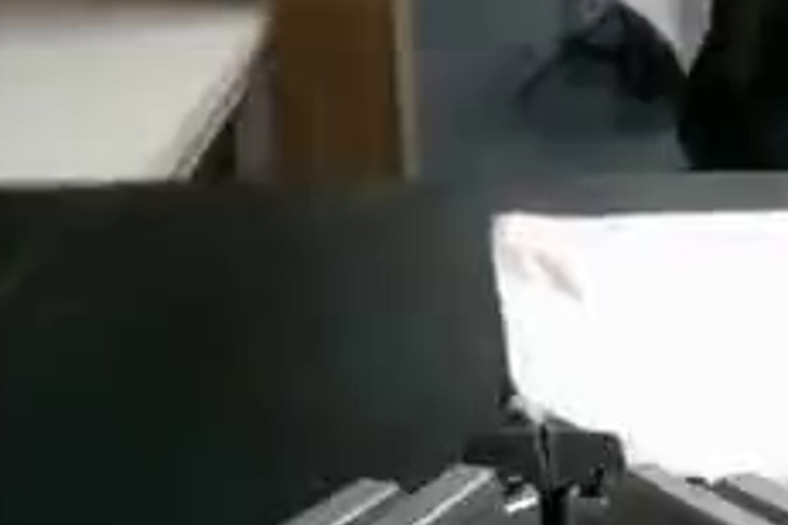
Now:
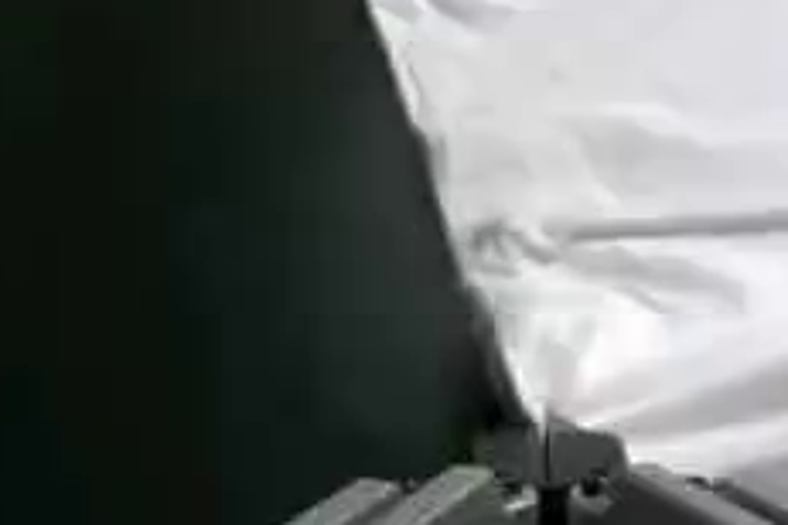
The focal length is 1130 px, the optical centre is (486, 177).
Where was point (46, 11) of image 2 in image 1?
[141, 276]
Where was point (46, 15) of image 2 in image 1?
[140, 280]
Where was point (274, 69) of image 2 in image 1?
[343, 401]
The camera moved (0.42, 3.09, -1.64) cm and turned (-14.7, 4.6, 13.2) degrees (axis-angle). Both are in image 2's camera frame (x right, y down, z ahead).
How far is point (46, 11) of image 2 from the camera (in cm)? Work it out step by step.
In image 1: (141, 276)
Lens distortion: small
With the camera's turn undone = (141, 276) rotated by (14.7, -4.6, -13.2) degrees = (38, 75)
Parallax in y = 75 - 11 = 64 px
Pixels from centre = 75 - 177 = -102 px
Depth = (focal length * move down - pixels from centre * move ahead) / parallax = (1130 * 3.09 - (-102) * (-1.64)) / 64 = (3491.7 - 167.28) / 64 = 3324.42 / 64 = 51.9 cm
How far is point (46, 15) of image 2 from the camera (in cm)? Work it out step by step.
In image 1: (140, 280)
Lens distortion: small
With the camera's turn undone = (140, 280) rotated by (14.7, -4.6, -13.2) degrees = (38, 79)
Parallax in y = 79 - 15 = 64 px
Pixels from centre = 79 - 177 = -98 px
Depth = (focal length * move down - pixels from centre * move ahead) / parallax = (1130 * 3.09 - (-98) * (-1.64)) / 64 = (3491.7 - 160.72) / 64 = 3330.98 / 64 = 52.0 cm
